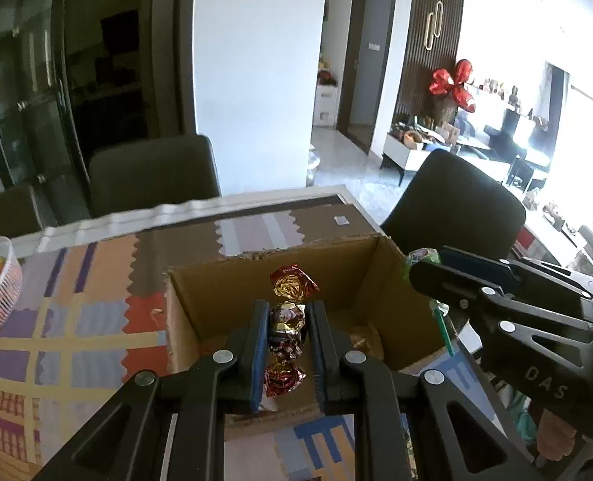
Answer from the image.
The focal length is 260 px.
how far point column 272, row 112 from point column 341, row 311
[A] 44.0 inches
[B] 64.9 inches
[A] 44.0 inches
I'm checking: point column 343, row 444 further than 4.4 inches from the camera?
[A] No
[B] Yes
[B] Yes
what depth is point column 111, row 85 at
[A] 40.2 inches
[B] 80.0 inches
[B] 80.0 inches
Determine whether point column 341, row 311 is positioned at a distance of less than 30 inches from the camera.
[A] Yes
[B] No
[A] Yes
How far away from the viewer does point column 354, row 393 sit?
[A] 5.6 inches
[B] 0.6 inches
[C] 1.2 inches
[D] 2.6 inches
[D] 2.6 inches
